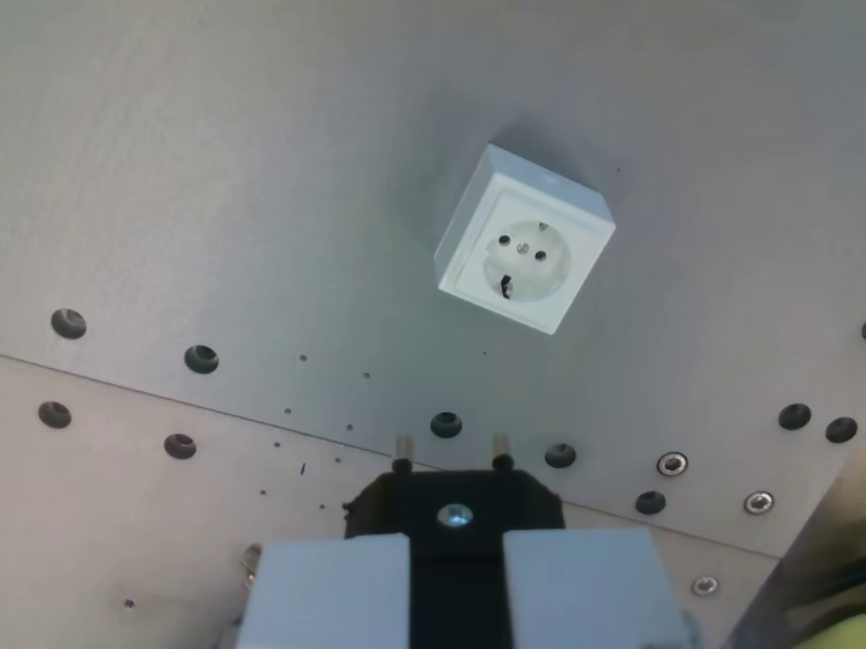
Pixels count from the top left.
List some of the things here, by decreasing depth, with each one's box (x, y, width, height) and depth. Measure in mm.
1. metal screw: [691, 576, 28, 22]; 519 mm
2. metal screw: [241, 544, 20, 46]; 513 mm
3. metal screw: [744, 491, 30, 24]; 490 mm
4. metal screw: [656, 452, 31, 25]; 480 mm
5. white power socket: [434, 145, 182, 189]; 381 mm

